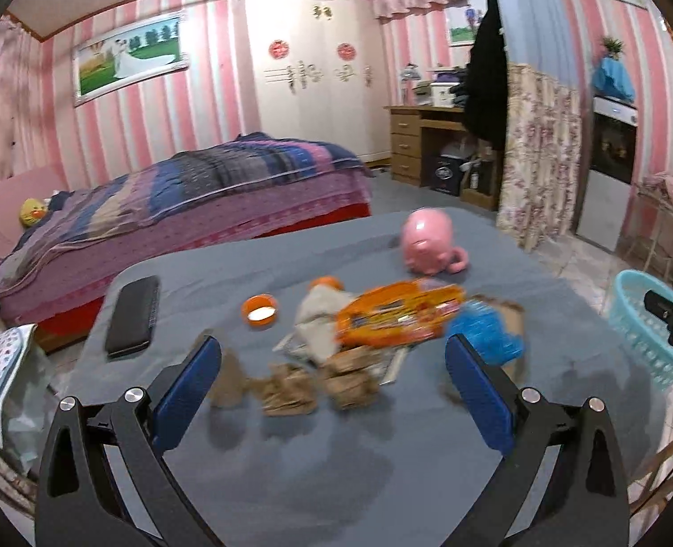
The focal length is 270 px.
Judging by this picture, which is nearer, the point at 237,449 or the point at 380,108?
the point at 237,449

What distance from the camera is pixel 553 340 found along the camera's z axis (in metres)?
0.24

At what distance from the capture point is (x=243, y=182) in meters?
1.06

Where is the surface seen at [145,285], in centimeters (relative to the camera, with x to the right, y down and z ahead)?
(-30.5, 2.3, 36.5)

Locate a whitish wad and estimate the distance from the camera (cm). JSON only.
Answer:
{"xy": [318, 316], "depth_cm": 28.1}

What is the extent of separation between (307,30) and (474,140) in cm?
194.0

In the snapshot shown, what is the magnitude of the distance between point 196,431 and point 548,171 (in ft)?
5.13

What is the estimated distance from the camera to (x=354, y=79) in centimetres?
243.0

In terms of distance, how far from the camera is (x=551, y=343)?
0.774 feet

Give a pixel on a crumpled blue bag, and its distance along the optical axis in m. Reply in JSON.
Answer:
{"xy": [487, 334], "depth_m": 0.208}

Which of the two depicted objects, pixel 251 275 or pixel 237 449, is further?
pixel 251 275

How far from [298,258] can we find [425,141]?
2193mm

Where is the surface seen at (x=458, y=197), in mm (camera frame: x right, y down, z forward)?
(1011, -623, 2064)

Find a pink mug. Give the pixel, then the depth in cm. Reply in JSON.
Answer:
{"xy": [430, 249], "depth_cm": 33.7}

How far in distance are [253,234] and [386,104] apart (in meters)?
2.60

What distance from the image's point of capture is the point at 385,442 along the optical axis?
18.9 cm

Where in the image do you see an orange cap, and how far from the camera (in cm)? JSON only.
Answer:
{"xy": [260, 309], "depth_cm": 32.6}

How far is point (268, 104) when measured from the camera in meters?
2.15

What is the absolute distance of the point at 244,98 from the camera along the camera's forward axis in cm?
240.9

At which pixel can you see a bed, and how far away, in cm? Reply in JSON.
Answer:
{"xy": [176, 209], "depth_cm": 94.5}

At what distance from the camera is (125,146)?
2007mm

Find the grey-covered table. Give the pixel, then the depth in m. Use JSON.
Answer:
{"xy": [332, 468], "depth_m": 0.174}

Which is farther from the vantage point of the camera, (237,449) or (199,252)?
(199,252)
